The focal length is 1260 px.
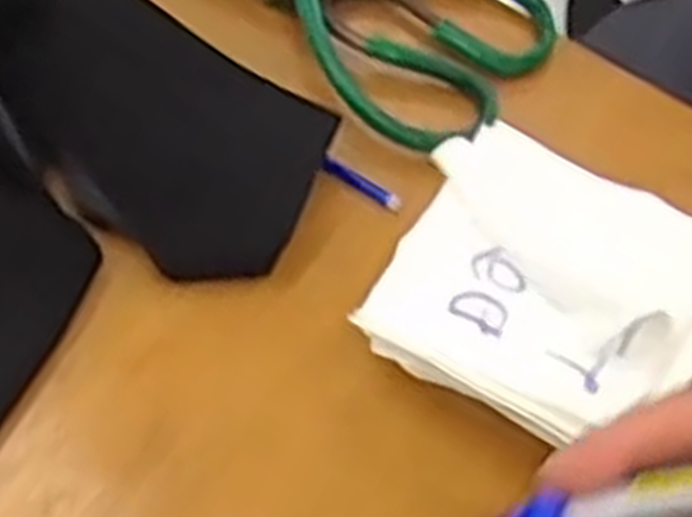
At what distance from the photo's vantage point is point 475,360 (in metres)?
0.427

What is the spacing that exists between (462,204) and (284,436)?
10.5 cm

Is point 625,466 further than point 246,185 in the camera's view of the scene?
No

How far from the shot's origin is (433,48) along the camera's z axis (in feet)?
1.792

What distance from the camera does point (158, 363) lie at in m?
0.469

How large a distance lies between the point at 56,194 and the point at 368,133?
12.8 cm

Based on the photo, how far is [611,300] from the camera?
428mm

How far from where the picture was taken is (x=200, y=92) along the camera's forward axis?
1.667 ft

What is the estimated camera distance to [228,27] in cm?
55.5

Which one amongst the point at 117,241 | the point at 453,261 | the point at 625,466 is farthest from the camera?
the point at 117,241

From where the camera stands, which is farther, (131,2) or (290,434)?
(131,2)

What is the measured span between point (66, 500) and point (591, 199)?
0.711ft

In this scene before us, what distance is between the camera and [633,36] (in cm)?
74.7

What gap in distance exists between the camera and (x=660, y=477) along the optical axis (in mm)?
307

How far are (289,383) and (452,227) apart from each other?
82 millimetres

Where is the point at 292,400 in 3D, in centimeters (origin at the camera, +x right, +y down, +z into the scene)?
(-1.9, 5.2, 45.8)

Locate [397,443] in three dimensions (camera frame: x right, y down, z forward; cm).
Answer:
(1.8, 6.5, 44.3)

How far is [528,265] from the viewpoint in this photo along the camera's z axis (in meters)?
0.442

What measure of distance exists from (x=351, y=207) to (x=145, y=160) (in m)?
0.083

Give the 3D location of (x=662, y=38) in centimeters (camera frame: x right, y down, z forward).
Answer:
(18.0, -12.5, 72.6)

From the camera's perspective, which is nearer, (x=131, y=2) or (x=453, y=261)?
(x=453, y=261)

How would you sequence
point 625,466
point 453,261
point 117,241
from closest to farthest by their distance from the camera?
point 625,466 < point 453,261 < point 117,241
